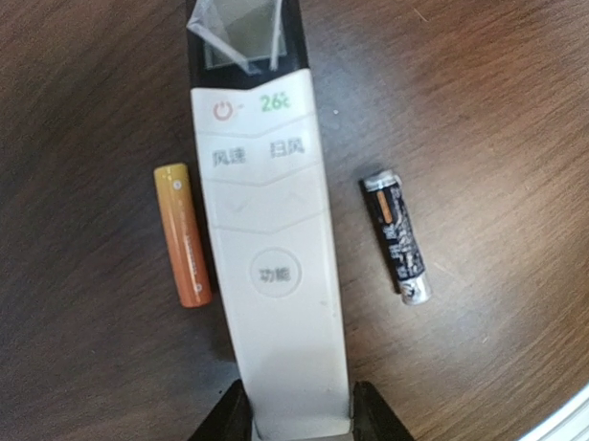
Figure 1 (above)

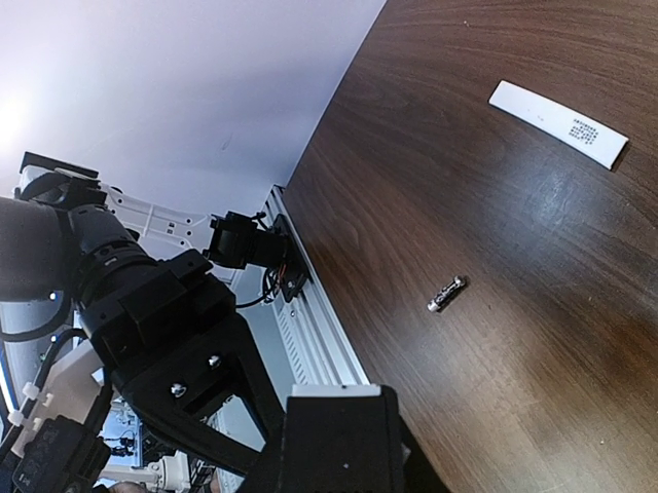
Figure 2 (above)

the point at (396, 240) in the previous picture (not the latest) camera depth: 9 cm.
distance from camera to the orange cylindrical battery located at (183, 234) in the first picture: 9 cm.
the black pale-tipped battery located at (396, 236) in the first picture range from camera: 9 cm.
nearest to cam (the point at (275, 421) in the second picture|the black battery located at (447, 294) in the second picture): The point at (275, 421) in the second picture.
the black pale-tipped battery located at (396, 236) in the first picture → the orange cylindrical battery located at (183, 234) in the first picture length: 6 cm.
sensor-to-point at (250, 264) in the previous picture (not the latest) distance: 7 cm.
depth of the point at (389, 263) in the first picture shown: 10 cm.
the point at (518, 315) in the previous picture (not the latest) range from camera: 10 cm.
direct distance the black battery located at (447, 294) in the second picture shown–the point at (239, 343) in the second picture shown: 21 cm.
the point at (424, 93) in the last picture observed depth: 40 cm.
